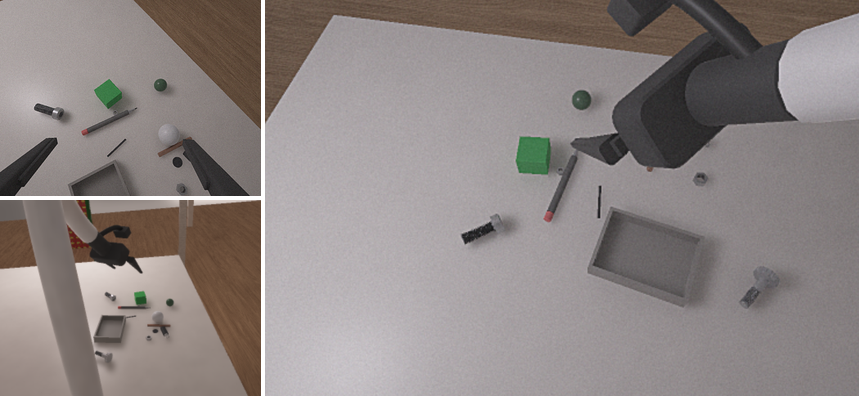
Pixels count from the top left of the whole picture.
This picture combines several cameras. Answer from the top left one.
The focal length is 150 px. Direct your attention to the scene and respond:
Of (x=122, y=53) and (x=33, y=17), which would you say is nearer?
(x=122, y=53)

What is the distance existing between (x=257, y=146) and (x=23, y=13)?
0.649 m

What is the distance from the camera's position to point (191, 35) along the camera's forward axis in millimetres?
1318

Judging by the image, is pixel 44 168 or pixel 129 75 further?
pixel 129 75

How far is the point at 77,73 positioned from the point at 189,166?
0.307 metres

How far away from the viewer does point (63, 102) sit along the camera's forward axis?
312 mm

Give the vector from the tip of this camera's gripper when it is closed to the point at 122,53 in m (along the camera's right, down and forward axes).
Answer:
(-0.013, -0.144, 0.255)

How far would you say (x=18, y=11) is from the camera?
0.401 m

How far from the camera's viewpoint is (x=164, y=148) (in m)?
0.286

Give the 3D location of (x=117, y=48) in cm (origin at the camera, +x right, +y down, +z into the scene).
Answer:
(-3.3, -12.6, 36.9)

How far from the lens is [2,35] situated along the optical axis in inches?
14.55

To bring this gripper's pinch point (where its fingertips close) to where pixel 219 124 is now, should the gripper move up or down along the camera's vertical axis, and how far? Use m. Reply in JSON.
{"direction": "down", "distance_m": 0.023}

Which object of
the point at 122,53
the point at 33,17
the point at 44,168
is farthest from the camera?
the point at 33,17

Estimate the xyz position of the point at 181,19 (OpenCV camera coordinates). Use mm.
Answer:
(487, -744, 1383)

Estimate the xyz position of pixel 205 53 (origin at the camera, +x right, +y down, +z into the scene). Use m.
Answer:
(0.642, -0.383, 1.249)

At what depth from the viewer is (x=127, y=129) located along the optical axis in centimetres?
29.6

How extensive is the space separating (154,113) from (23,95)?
0.937ft

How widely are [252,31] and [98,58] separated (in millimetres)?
1672

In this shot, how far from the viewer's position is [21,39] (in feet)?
1.203

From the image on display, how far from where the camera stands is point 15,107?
0.303m

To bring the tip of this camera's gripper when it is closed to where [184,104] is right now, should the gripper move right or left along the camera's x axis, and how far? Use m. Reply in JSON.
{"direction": "right", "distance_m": 0.128}

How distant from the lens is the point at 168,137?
10.14 inches

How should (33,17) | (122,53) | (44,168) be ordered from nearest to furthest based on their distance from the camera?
1. (44,168)
2. (122,53)
3. (33,17)

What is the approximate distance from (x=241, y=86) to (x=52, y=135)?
4.436ft

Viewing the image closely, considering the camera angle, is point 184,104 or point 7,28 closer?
point 184,104

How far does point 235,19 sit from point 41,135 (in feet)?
6.047

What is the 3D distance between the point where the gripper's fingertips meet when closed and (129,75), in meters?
0.248
